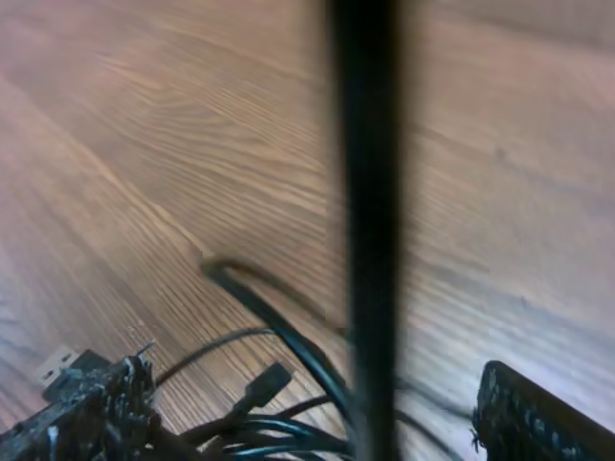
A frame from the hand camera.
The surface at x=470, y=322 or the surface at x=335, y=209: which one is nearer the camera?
The surface at x=470, y=322

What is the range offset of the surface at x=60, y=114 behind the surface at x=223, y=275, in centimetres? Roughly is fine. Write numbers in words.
Nineteen centimetres

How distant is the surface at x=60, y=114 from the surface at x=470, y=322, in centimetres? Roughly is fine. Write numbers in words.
Fifty-six centimetres

